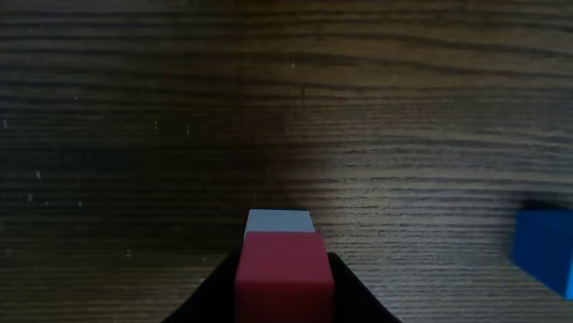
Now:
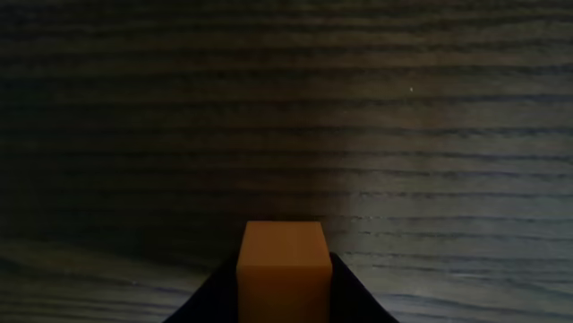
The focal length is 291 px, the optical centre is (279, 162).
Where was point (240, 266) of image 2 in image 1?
on the gripper
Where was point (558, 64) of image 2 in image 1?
out of view
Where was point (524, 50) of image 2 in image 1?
out of view
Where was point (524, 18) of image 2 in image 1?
out of view
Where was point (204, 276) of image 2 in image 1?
on the gripper
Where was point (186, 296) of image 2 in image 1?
on the gripper
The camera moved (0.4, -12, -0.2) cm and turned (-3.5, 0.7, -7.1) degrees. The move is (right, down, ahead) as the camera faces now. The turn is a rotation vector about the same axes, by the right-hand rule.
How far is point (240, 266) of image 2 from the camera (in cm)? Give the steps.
In image 1: it moves with the camera, so can't triangulate
Depth by eye ≈ 7.5 cm
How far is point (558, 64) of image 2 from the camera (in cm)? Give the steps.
In image 1: out of view, so can't triangulate
Depth by eye ≈ 9.1 cm
